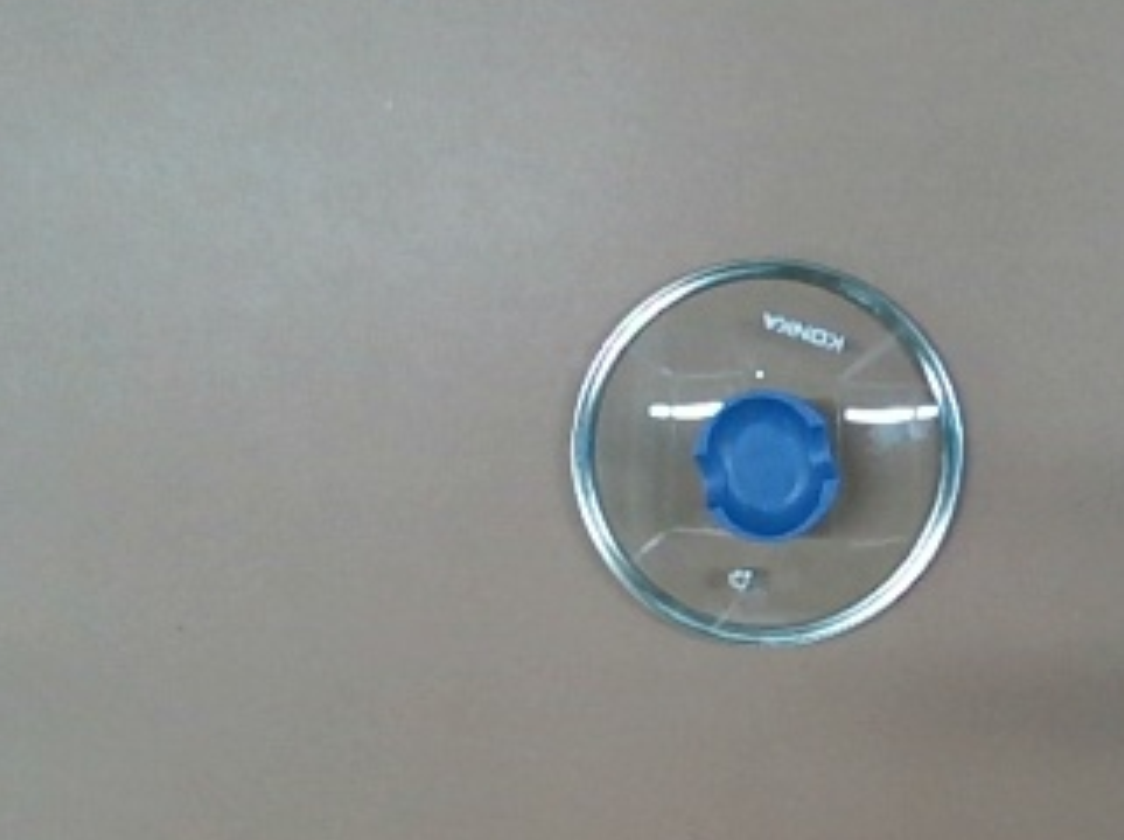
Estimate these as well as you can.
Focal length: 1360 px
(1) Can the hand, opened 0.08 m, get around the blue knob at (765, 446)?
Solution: Yes
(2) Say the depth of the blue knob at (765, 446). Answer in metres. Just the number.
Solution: 0.553
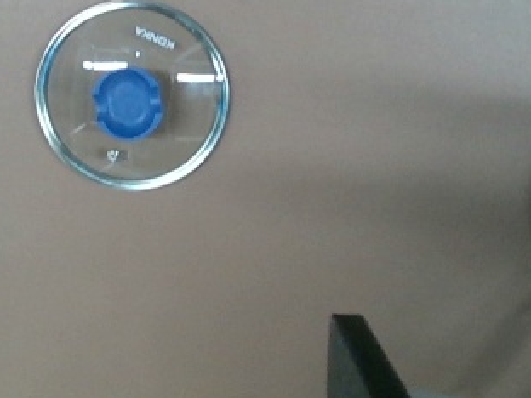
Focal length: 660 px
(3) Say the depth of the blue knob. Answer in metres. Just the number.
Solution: 0.541
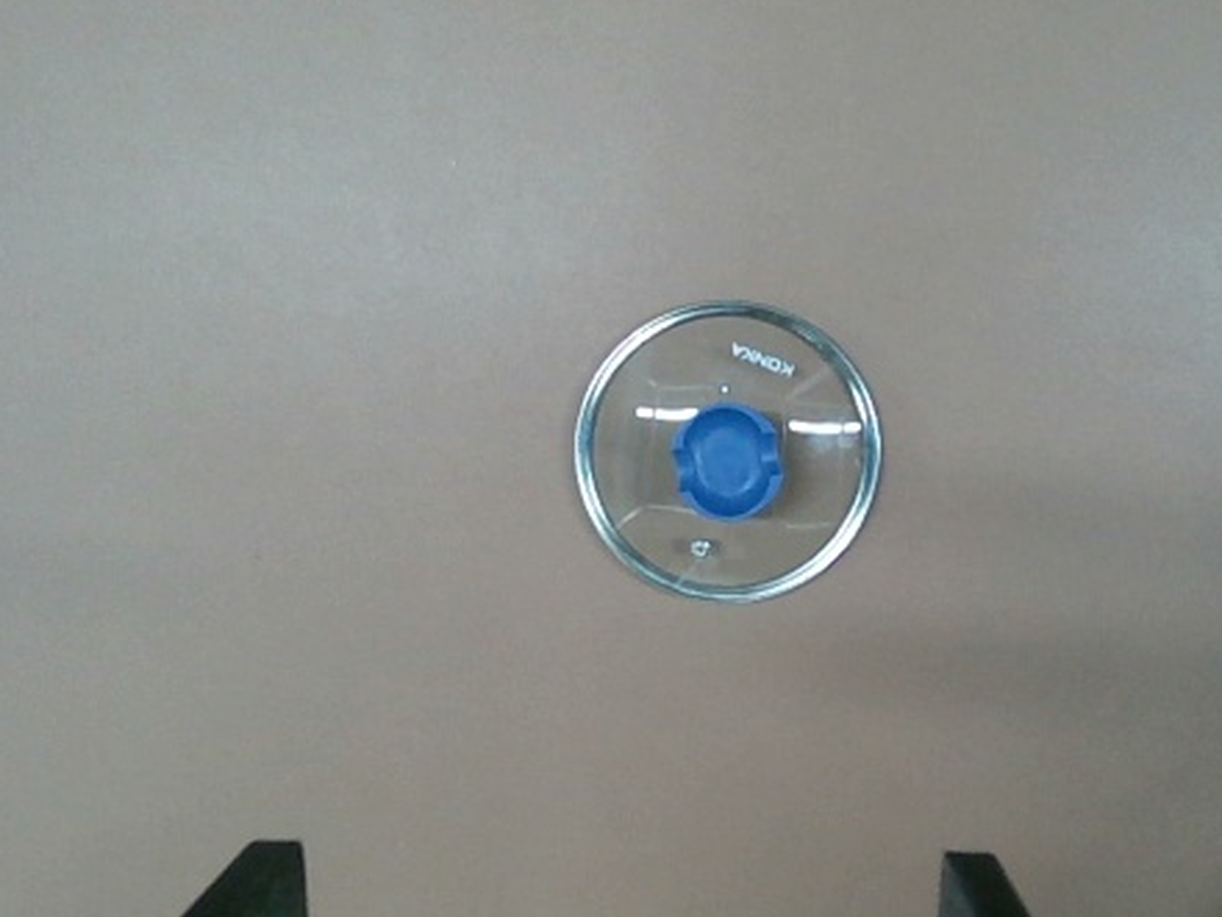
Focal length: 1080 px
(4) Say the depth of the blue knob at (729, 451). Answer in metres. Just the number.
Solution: 0.563
